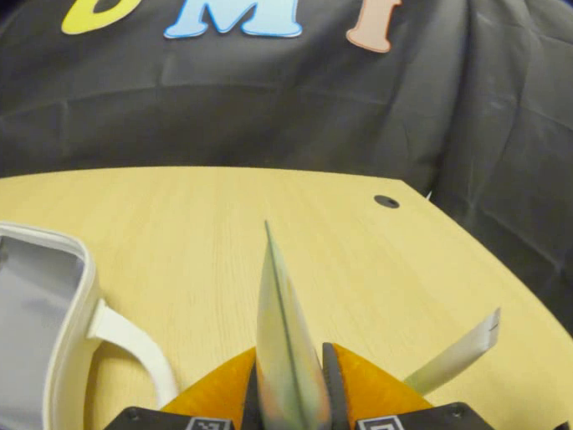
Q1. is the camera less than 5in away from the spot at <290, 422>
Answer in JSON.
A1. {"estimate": true}

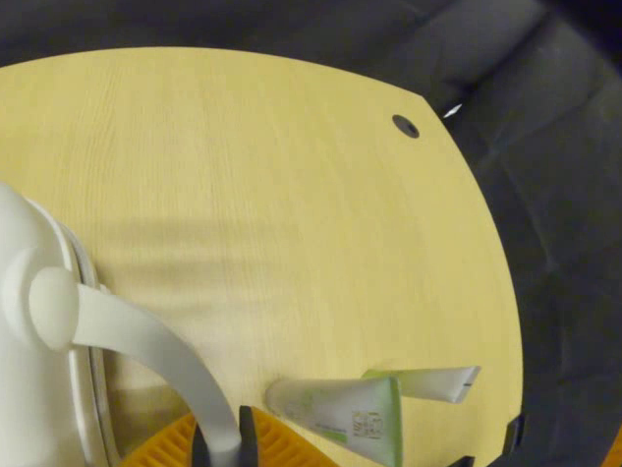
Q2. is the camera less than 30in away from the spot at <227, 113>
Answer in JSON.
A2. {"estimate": true}

